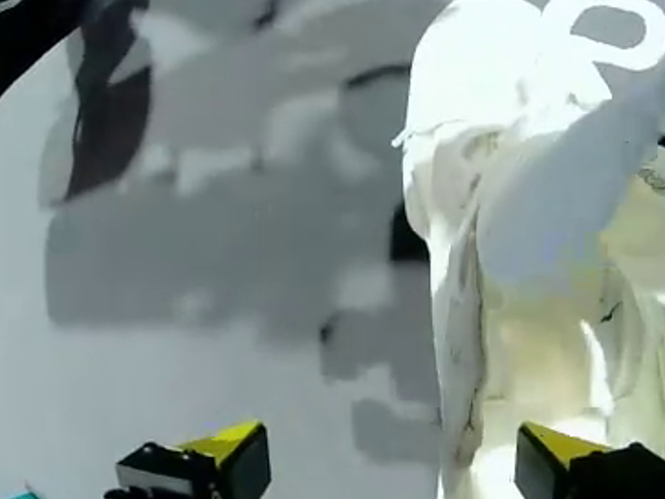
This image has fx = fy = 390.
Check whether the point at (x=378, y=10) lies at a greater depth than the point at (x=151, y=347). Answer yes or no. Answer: No
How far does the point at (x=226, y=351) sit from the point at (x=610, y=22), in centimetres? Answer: roughly 32.1 cm
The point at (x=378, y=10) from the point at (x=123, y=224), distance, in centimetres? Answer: I get 23.8 cm.
